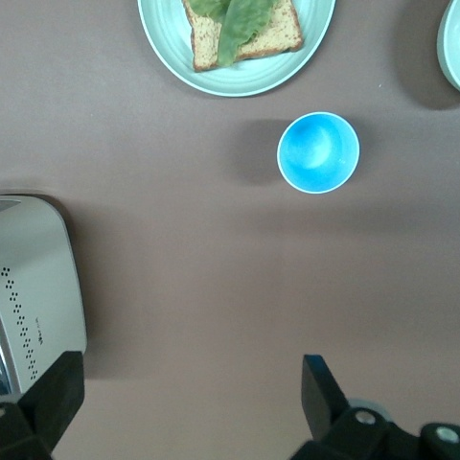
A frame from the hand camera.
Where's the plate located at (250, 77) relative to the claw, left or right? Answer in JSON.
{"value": "right"}
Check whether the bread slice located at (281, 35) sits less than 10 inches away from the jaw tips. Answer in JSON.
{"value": false}
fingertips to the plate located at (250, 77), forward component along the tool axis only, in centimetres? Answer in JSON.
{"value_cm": 26.1}
